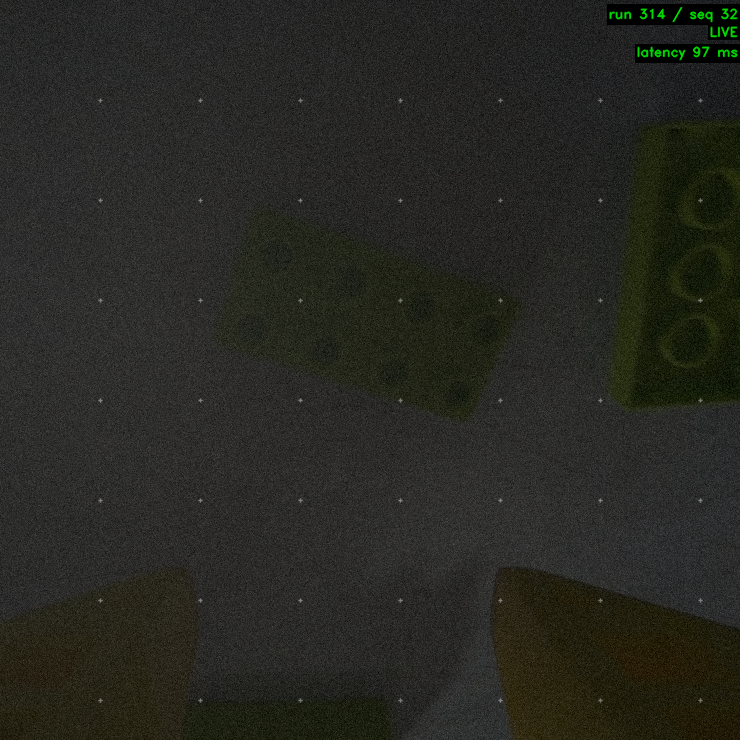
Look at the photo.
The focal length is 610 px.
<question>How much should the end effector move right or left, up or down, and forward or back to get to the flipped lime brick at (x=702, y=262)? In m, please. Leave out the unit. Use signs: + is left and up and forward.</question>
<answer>-0.082, 0.035, 0.065</answer>
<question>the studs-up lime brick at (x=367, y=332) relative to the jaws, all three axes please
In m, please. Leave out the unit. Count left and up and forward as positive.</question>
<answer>-0.006, 0.021, 0.057</answer>
